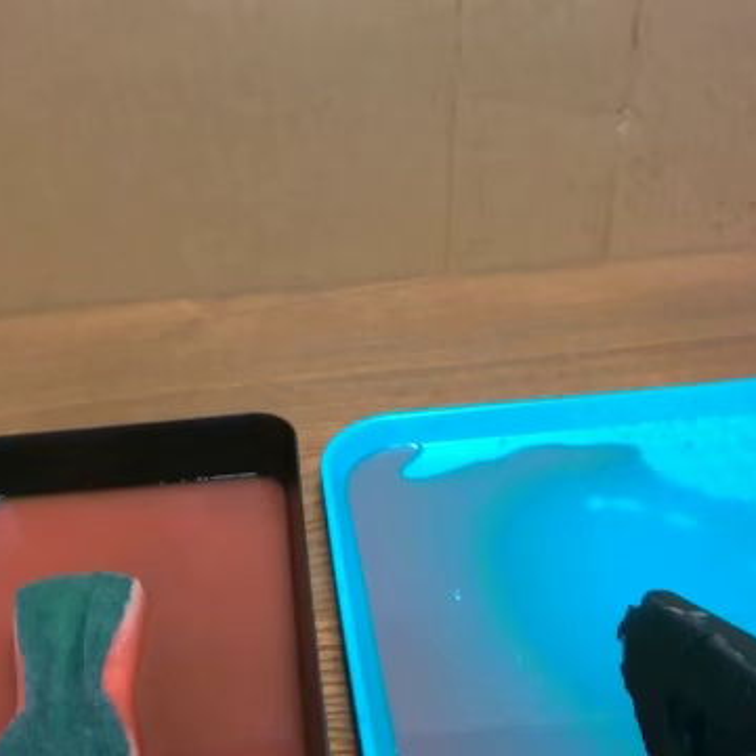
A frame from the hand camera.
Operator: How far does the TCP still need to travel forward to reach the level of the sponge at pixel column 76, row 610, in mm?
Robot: about 135 millimetres
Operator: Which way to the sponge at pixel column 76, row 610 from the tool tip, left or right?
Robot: left
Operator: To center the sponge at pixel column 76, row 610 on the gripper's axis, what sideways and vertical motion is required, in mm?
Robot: 89 millimetres left / 133 millimetres down
